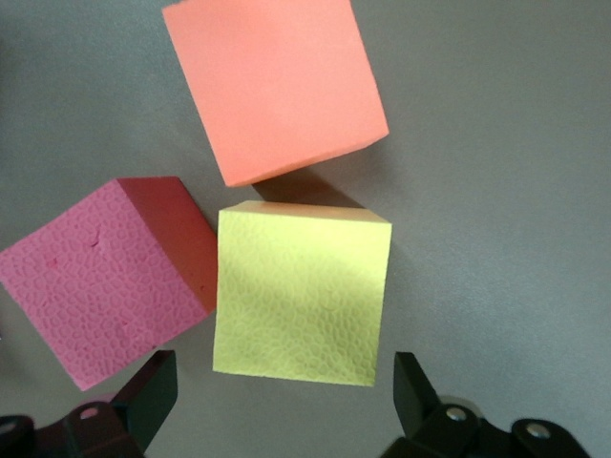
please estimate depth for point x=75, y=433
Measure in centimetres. 9.6 centimetres from the camera.
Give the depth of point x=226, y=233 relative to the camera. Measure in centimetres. 12.9 centimetres.
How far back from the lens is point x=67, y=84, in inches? 7.2 inches, roughly.
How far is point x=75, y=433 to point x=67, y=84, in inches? Just about 6.5 inches.
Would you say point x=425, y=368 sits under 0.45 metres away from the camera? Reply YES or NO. YES.
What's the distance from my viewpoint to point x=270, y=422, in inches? Around 8.1 inches.
